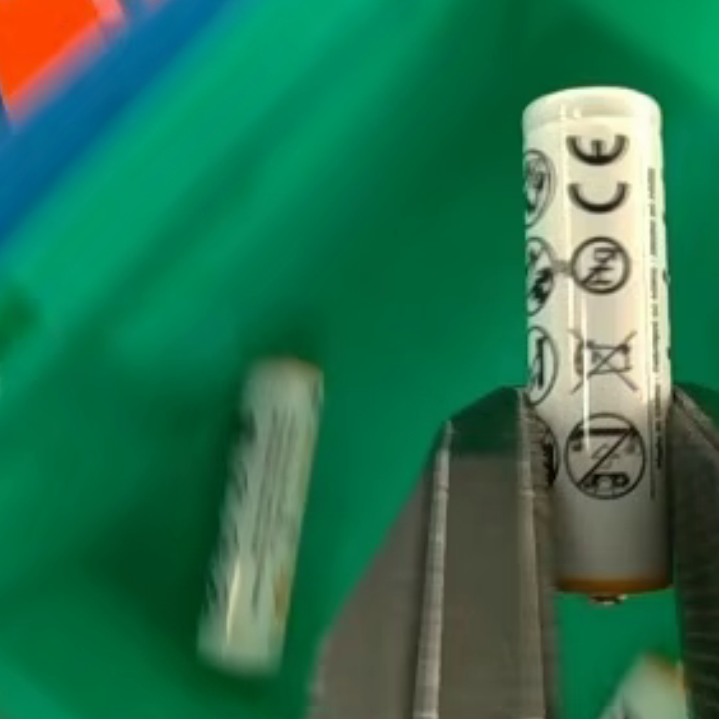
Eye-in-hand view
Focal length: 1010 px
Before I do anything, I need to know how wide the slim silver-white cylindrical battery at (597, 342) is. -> About 1.3 cm
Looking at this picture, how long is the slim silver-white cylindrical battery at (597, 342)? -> About 4.8 cm
